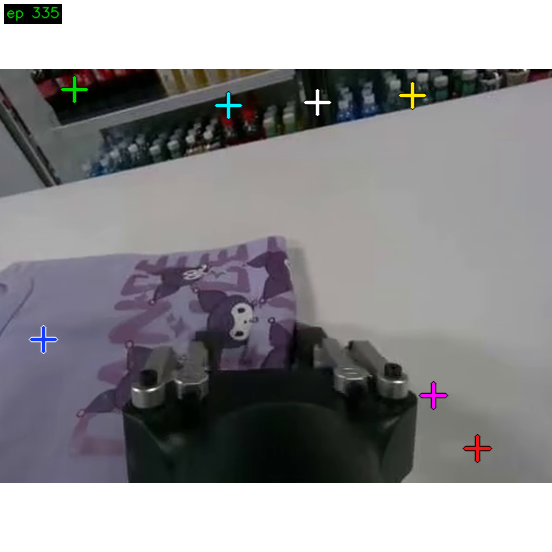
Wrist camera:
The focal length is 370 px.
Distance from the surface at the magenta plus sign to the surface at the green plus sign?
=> 1500mm
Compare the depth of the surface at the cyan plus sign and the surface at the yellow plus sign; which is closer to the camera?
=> the surface at the yellow plus sign
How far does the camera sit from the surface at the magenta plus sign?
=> 189mm
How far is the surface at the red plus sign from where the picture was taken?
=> 166mm
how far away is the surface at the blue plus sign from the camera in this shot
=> 275mm
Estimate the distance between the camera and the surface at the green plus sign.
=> 1269mm
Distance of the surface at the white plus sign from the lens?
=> 1131mm
